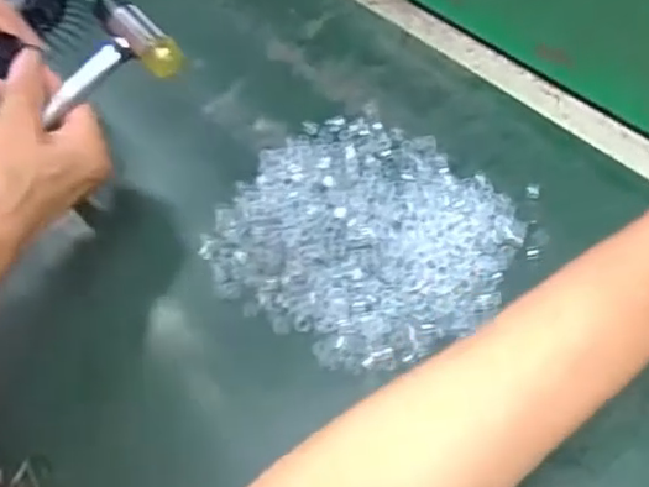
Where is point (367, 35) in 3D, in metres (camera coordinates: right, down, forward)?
(0.036, -0.156, 0.599)

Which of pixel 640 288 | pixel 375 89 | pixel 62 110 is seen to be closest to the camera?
pixel 640 288

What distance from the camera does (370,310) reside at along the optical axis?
463 mm

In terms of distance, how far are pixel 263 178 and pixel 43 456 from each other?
22.1 centimetres

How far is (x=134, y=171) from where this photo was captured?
56.6 centimetres

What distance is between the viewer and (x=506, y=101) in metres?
0.54

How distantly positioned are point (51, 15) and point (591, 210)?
0.45 metres

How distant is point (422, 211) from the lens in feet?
1.61

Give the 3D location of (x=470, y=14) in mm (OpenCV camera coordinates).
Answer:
(116, -177, 605)

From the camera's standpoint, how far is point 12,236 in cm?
46.0

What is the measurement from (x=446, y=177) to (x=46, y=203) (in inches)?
9.56

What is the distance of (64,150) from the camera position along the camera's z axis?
490 millimetres

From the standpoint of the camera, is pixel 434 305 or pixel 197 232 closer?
pixel 434 305

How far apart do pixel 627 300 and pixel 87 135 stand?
13.66 inches

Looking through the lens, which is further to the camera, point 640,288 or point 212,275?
point 212,275

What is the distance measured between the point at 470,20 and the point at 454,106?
0.321ft

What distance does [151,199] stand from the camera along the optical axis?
0.55 metres

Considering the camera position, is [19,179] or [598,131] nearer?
[19,179]

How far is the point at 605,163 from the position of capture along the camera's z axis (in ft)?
1.63

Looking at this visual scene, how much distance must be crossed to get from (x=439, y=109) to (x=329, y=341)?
193 mm

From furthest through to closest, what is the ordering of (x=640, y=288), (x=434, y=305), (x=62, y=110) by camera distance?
(x=62, y=110)
(x=434, y=305)
(x=640, y=288)

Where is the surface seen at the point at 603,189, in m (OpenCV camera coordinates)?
(0.184, -0.035, 0.487)

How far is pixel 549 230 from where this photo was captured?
47.7 centimetres
